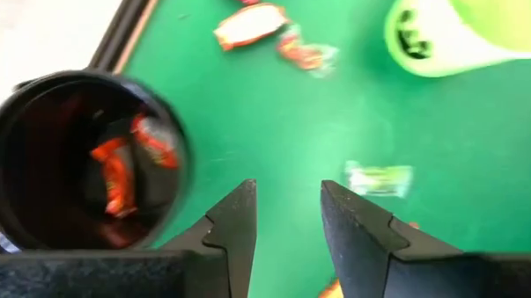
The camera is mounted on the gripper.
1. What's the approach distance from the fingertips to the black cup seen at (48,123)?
approx. 14.2 cm
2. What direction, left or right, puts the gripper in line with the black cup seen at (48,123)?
left
